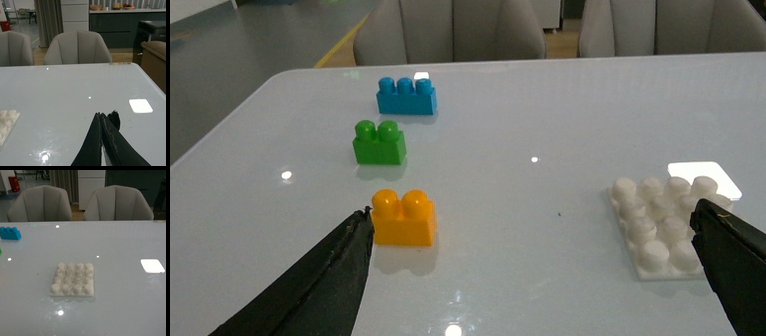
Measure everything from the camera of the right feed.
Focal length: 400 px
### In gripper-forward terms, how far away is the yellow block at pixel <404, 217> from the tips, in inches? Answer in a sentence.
Measured along the approach axis, the fingertips are short of the yellow block at pixel <404, 217> by 8.9 in.

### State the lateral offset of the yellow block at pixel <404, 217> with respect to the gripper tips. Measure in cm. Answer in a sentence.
Seen from the wrist camera, the yellow block at pixel <404, 217> is offset from the fingertips by 9.3 cm left.

